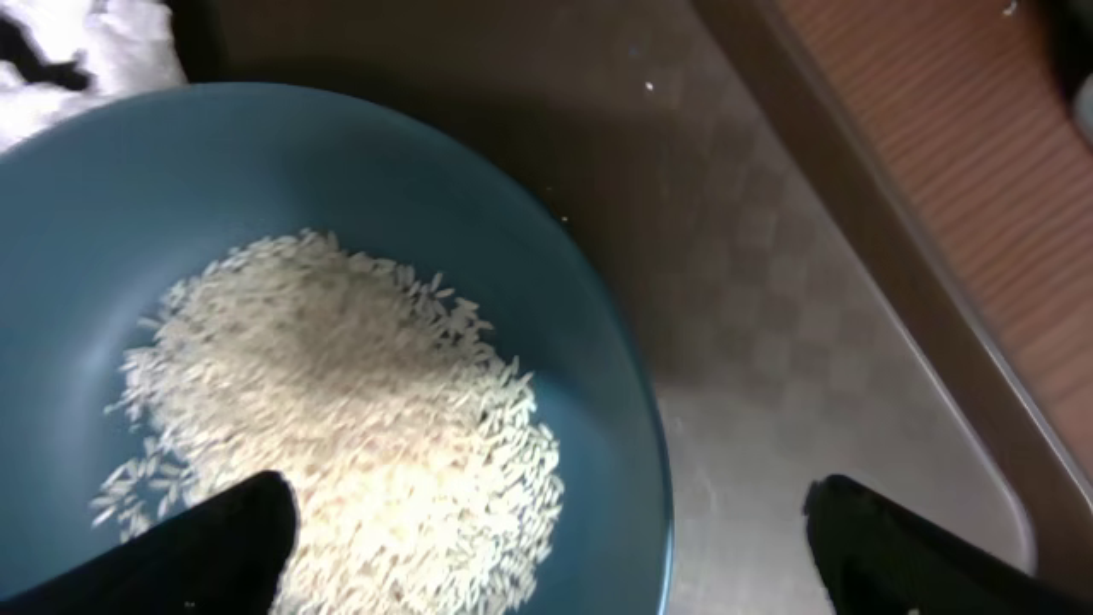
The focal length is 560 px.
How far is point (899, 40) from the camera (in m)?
0.177
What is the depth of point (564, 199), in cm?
17.6
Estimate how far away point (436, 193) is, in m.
0.147
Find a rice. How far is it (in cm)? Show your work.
Location: (320, 374)
Opposite edges: (125, 360), (559, 514)
Size in pixels = √((559 - 125)² + (514 - 360)²) = 461 px
Actual size ≈ 14.4 cm
Distance from the camera = focal length × actual size / size in pixels = 560 × 14.4 / 461 = 17.5 cm
